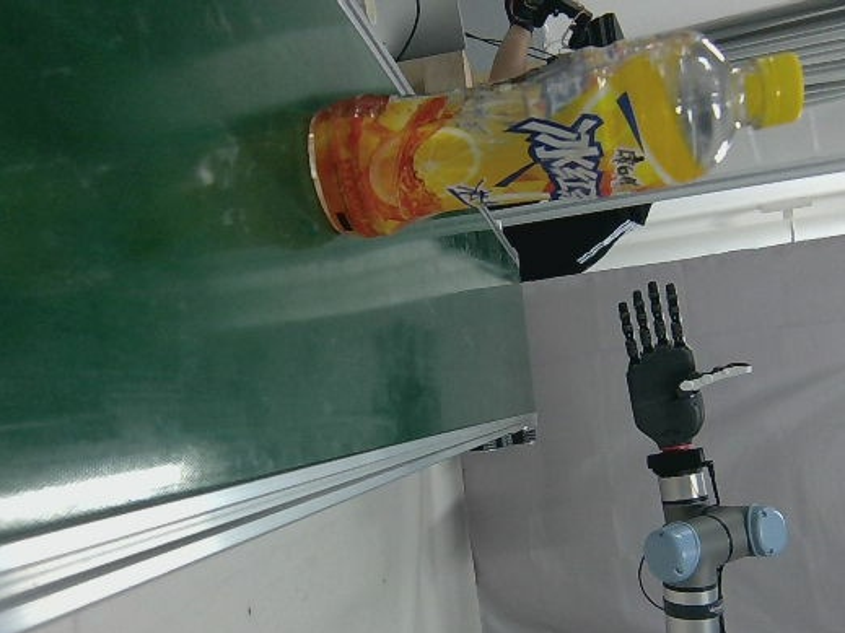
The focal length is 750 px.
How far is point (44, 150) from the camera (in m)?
0.168
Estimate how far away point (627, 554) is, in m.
1.497
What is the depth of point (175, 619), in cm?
53.5
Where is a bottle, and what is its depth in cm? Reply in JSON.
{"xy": [621, 117], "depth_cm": 32.0}
